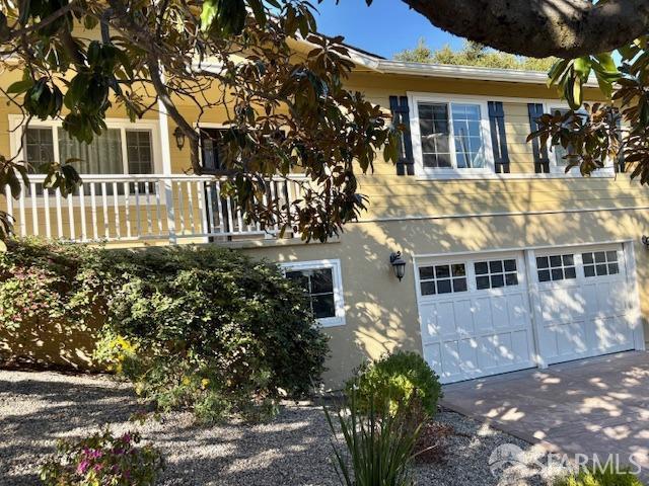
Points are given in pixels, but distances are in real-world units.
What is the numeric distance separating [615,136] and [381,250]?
427 cm

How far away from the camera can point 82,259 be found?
22.1 feet

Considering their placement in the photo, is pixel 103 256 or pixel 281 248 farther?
pixel 281 248

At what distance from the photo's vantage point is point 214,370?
20.8ft

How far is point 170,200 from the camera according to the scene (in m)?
7.79

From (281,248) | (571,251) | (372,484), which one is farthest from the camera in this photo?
(571,251)

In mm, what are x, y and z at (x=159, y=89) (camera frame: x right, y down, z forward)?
(-1453, -1355, 4527)

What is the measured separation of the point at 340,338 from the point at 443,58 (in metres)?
23.0

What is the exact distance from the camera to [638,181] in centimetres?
1145

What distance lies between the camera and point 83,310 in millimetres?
6684

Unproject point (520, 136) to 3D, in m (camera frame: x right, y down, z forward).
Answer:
(3.99, -2.17, 10.44)

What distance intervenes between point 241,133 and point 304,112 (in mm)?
553

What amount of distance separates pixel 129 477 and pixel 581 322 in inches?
382

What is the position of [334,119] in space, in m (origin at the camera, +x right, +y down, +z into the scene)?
(0.08, -1.06, 4.40)

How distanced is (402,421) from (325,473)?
1677 millimetres

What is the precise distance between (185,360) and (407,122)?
5.87 m

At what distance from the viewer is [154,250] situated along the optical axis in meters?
7.48

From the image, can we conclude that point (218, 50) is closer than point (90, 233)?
Yes

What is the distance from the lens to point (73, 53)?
3.34m

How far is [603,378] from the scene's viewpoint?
889 centimetres

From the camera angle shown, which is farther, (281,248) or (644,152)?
(281,248)

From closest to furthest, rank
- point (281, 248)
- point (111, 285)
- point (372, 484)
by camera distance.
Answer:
point (372, 484) < point (111, 285) < point (281, 248)

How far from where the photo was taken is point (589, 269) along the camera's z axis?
10.9 meters
